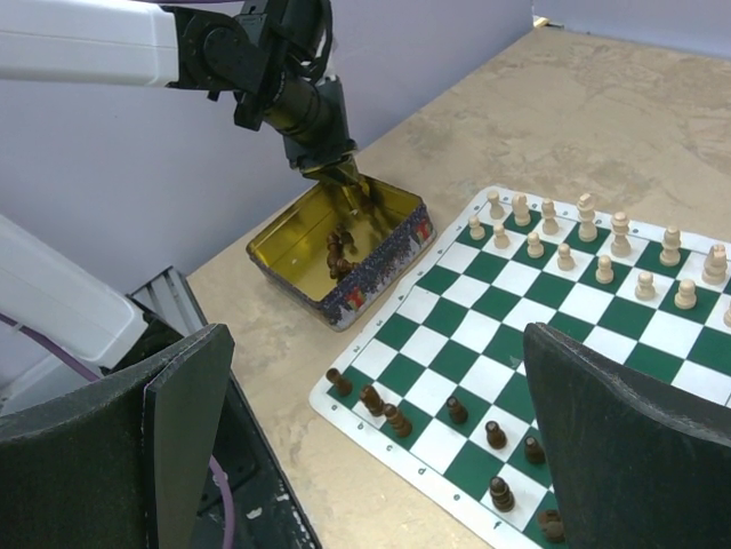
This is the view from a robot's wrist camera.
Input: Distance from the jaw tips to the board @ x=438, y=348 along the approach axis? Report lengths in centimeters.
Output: around 17.1 cm
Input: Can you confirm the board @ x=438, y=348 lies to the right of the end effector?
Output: yep
